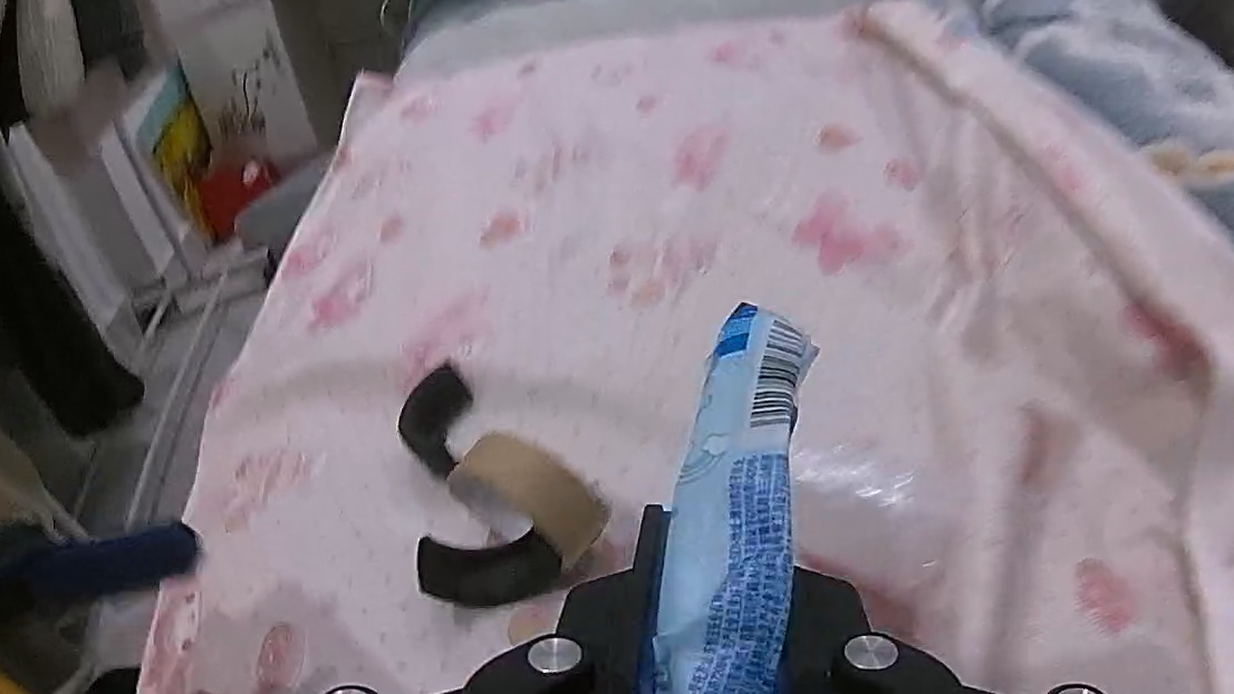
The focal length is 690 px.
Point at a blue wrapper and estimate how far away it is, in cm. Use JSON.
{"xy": [728, 556], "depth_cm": 9.2}
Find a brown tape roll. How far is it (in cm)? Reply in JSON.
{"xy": [504, 470], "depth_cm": 18.8}
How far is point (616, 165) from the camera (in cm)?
40.6
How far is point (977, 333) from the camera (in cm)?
25.0
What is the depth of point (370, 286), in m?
0.343
